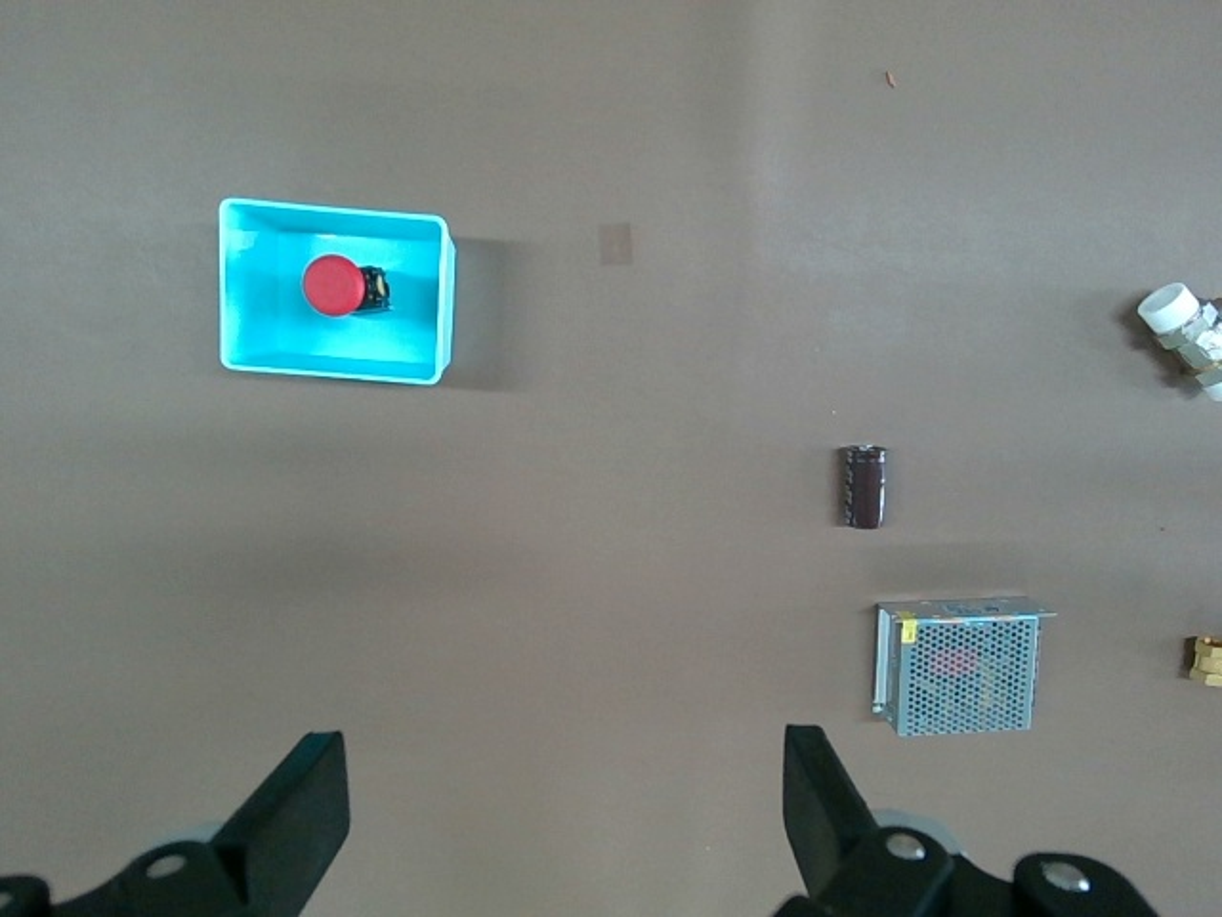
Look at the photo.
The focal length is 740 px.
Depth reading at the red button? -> approximately 47.1 cm
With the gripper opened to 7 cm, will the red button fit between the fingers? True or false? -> true
